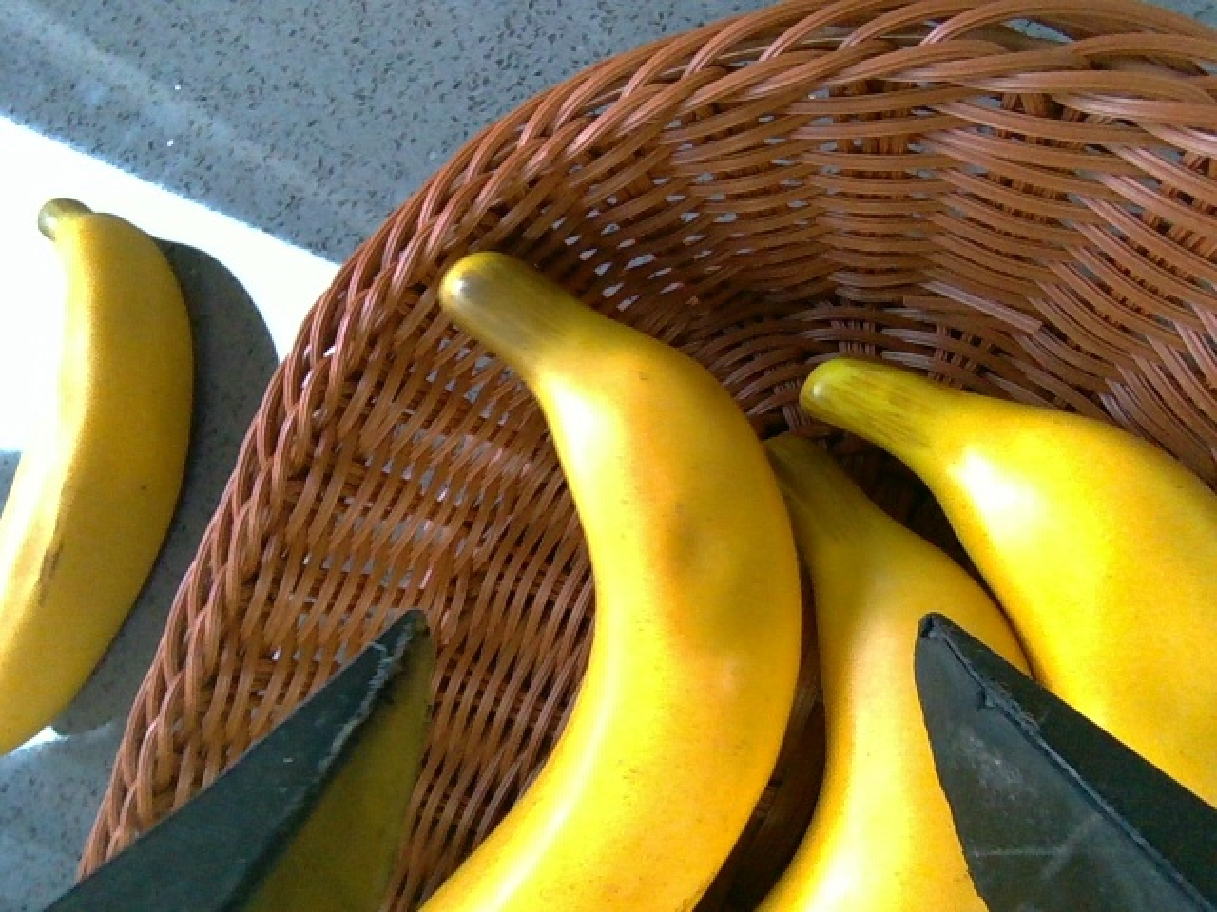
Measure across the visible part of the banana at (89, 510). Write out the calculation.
True size ~ 15.8 cm
Edge pixels: (65, 706), (126, 223)
Apparent size = sqrt((126 - 65)**2 + (706 - 223)**2) = 487 px
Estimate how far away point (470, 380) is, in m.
0.17
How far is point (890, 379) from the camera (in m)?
0.15
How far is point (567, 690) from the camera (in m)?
0.20
